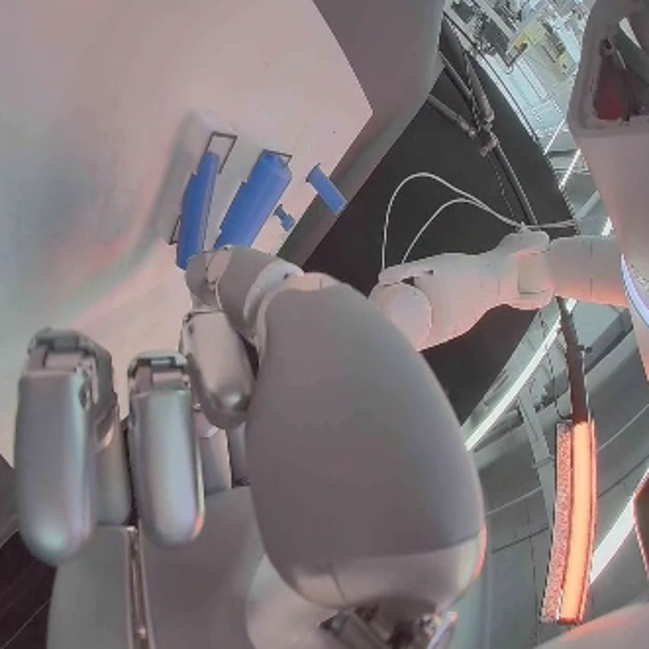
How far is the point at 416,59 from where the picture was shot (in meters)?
0.288

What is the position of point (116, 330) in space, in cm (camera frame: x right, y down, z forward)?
(-13.9, 0.3, 14.3)

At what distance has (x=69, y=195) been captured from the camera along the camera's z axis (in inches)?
2.35

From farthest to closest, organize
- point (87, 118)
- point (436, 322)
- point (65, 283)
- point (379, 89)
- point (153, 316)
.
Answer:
point (436, 322)
point (379, 89)
point (153, 316)
point (65, 283)
point (87, 118)

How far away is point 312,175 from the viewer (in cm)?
24.2

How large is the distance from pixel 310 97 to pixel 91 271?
0.163 metres

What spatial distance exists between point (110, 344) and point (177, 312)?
7.7cm

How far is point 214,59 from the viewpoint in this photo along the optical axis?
0.258 feet

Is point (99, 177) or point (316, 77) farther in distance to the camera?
point (316, 77)

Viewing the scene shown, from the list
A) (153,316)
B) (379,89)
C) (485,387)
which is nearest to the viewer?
(153,316)

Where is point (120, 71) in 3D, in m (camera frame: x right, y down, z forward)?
(-0.058, -0.063, 0.050)

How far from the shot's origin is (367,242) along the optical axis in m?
0.776

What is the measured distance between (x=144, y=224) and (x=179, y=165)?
0.104ft

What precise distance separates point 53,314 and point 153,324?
10.9 centimetres

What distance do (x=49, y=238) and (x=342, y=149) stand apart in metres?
0.309

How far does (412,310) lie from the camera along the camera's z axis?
0.371 m

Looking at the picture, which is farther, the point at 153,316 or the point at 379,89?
the point at 379,89

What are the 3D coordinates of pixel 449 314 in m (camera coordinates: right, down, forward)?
(0.194, -0.012, 0.392)

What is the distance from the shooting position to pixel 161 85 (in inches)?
2.65

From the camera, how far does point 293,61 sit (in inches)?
4.67

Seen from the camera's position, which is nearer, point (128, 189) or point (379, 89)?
point (128, 189)

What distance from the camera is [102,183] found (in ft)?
0.233

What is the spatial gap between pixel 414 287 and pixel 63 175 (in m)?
0.396
